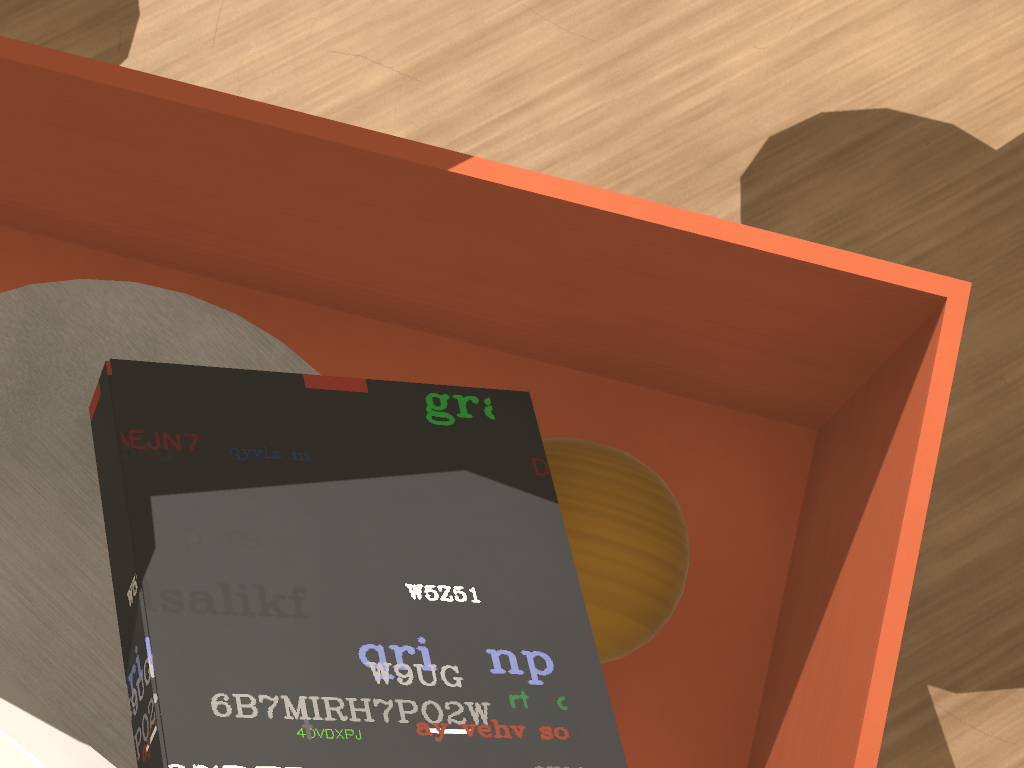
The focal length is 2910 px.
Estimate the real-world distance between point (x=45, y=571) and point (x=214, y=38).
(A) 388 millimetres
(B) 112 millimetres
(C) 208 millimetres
(C)
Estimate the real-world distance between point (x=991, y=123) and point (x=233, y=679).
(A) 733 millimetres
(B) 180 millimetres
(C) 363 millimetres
(C)
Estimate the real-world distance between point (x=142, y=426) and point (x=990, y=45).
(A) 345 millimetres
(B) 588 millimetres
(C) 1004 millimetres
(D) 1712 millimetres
(A)
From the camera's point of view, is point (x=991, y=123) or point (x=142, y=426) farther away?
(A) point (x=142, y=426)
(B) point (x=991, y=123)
(B)
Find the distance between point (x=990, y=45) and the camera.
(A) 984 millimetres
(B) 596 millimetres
(A)
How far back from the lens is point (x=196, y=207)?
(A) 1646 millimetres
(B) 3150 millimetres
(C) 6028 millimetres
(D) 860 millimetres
(D)
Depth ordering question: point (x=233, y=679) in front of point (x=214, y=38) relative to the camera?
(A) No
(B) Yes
(B)
